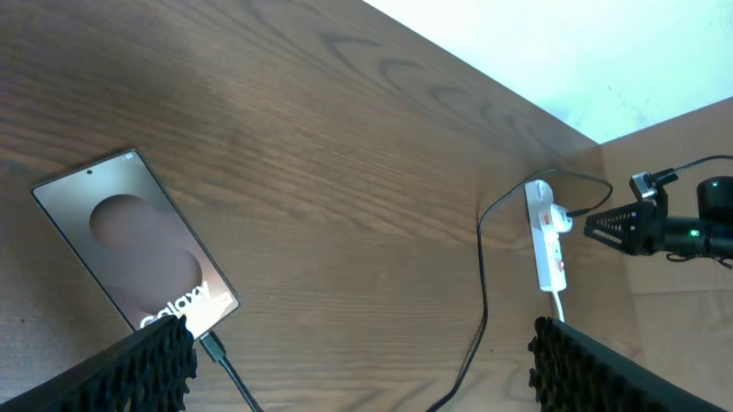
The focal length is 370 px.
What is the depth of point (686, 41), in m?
0.668
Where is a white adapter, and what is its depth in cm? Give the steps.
Position in the image: (551, 222)
Edges: (544, 182), (561, 289)
Size in pixels = sqrt((561 - 544)**2 + (289 - 182)**2) = 108 px
Physical size ~ 20.2 cm
Distance = focal length * physical size / size in pixels = 370 * 20.2 / 108 = 69.2 cm
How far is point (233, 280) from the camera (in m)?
0.342
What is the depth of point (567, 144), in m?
0.911
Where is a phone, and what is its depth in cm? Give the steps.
Position in the image: (108, 205)
Edges: (82, 168), (198, 337)
Size in pixels = sqrt((198 - 82)**2 + (337 - 168)**2) = 205 px
Physical size ~ 16.1 cm
Distance = focal length * physical size / size in pixels = 370 * 16.1 / 205 = 29.1 cm
